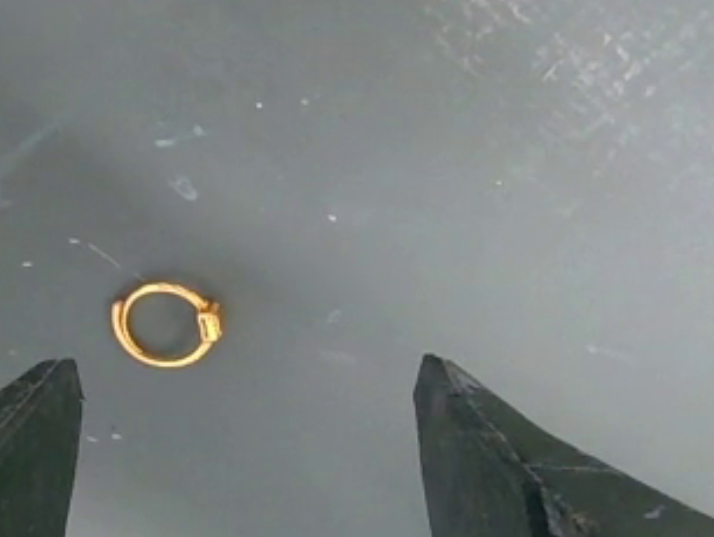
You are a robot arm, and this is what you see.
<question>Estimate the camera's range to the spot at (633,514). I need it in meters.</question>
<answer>0.089 meters.</answer>
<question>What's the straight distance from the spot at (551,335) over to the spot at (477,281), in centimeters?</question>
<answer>2.2 centimeters.</answer>
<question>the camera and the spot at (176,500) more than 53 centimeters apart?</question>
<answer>No.</answer>
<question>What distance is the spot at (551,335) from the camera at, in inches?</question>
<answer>8.2 inches.</answer>
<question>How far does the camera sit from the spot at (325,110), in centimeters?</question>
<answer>18.2 centimeters.</answer>
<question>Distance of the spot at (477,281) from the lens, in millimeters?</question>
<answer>202 millimeters.</answer>
